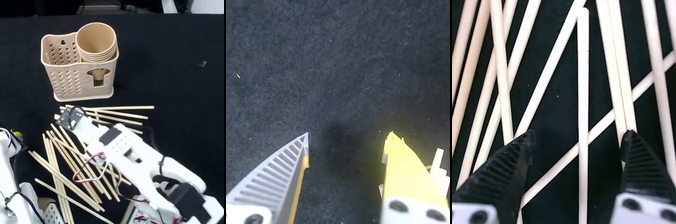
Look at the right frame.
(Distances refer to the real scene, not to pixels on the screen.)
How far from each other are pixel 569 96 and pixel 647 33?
2.29 inches

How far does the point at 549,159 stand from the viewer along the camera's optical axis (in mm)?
145

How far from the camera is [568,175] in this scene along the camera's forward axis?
150 millimetres

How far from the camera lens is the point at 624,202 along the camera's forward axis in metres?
0.078

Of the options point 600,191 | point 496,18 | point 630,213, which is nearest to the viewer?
point 630,213

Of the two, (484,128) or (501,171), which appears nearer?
(501,171)

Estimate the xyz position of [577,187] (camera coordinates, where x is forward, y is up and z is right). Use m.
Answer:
(0.153, -0.054, 0.010)

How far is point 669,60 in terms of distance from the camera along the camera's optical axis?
0.430 feet

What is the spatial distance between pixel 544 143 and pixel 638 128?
0.205 ft

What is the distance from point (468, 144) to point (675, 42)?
14.1cm

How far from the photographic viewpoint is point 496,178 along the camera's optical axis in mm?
91

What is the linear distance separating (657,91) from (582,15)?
6.5 cm

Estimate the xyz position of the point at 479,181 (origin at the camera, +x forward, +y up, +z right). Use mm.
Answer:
(88, -29, -35)

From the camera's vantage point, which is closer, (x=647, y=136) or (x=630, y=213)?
(x=630, y=213)

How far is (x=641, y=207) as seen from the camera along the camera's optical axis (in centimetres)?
7.6

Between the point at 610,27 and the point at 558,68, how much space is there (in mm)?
37

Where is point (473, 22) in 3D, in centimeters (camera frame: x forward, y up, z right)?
(11.8, 5.1, -5.2)

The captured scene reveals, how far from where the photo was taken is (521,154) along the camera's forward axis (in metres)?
0.108

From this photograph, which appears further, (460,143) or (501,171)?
(460,143)

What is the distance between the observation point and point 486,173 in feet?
0.304

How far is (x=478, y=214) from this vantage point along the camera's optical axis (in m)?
0.072

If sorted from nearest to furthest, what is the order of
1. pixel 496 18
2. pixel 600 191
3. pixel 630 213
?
pixel 630 213, pixel 496 18, pixel 600 191
